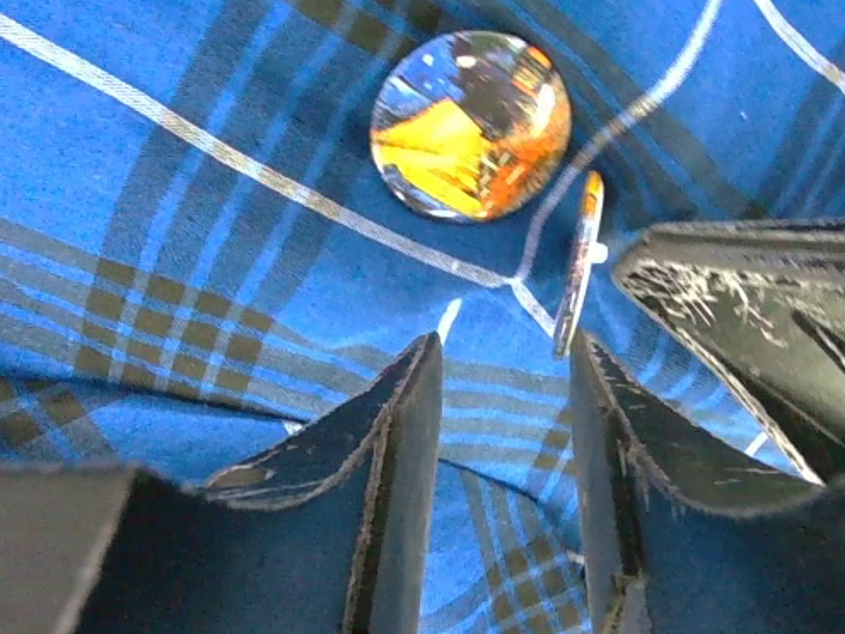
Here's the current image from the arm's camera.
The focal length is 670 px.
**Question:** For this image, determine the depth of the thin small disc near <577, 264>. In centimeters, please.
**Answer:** ~15.2 cm

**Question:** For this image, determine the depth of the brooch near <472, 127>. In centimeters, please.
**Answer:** ~14.0 cm

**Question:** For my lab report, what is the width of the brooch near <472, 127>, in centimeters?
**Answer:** ~4.4 cm

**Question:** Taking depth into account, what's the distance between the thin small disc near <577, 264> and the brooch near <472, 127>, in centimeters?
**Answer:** ~3.9 cm

